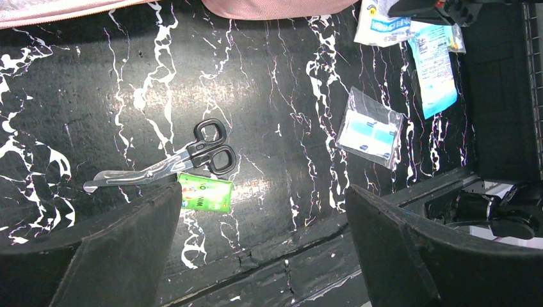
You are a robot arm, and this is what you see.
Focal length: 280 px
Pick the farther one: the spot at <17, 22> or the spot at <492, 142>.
spot at <492, 142>

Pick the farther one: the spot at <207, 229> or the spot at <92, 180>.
spot at <207, 229>

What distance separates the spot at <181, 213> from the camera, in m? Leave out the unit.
0.289

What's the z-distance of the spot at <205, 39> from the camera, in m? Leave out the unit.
0.299

